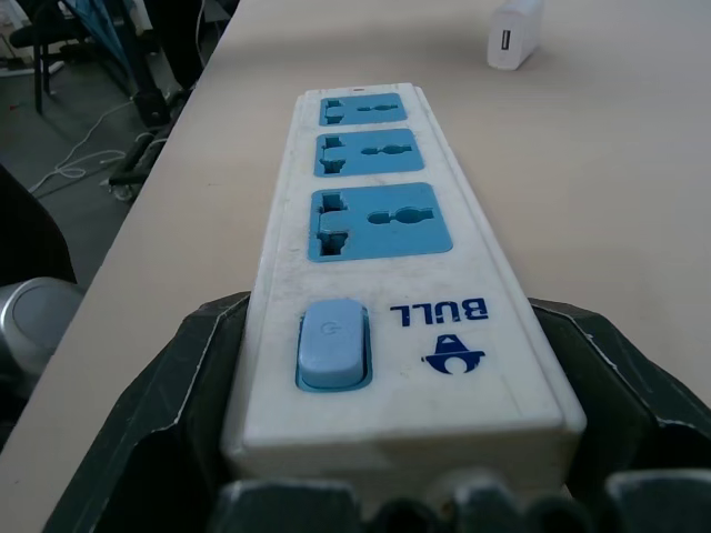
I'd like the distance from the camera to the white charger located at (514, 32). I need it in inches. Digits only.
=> 10.2
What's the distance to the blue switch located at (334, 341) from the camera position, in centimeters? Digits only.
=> 6.9
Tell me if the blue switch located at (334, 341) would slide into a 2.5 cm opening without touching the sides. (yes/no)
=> Yes
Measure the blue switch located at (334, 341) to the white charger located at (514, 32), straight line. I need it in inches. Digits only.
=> 10.4
